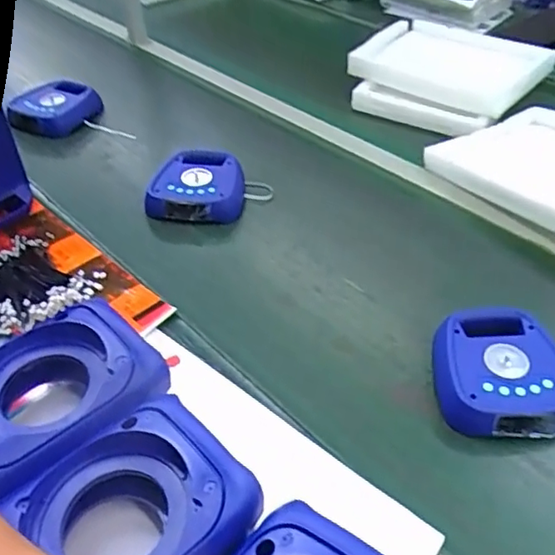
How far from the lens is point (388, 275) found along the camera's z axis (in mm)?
895

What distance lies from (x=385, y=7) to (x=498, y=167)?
1.734 feet

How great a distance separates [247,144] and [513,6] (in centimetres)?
64.0

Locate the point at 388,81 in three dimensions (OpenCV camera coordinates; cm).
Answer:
(20.2, -35.9, 108.0)

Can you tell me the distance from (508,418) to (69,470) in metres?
0.459

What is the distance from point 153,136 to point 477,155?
0.622m

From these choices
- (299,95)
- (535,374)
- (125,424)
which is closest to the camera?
(125,424)

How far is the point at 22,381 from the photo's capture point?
0.641 metres

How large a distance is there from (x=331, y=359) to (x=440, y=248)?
0.264 meters

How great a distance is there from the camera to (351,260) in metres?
0.947

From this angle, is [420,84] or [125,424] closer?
[125,424]

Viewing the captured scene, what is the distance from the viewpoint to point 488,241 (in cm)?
89.8

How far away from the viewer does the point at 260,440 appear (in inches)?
26.57

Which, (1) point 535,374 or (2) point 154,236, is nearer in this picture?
(1) point 535,374

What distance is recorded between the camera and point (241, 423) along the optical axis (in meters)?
0.690

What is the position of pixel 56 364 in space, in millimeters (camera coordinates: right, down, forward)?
(-240, 95, 650)

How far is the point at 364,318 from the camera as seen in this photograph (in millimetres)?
807

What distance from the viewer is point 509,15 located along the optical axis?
50.49 inches

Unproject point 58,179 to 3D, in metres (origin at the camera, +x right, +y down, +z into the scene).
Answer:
(-0.371, -0.167, 1.013)

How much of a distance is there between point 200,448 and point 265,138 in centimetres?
72.0

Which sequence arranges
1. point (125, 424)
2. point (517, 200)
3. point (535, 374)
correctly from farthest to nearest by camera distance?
point (517, 200) > point (535, 374) > point (125, 424)

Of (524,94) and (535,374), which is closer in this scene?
(535,374)

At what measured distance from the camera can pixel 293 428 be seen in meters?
0.673
